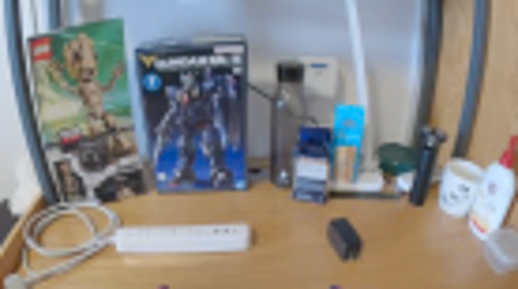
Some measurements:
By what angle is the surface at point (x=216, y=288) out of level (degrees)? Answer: 0 deg.
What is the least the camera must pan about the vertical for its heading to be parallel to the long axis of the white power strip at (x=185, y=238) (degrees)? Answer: 86 deg.
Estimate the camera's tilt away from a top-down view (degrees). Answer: 65 deg.
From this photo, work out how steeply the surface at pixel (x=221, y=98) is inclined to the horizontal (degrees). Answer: 88 deg.
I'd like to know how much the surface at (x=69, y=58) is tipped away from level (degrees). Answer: 85 deg.
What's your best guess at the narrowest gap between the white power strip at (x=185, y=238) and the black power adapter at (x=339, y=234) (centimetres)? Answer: 12.7 cm.
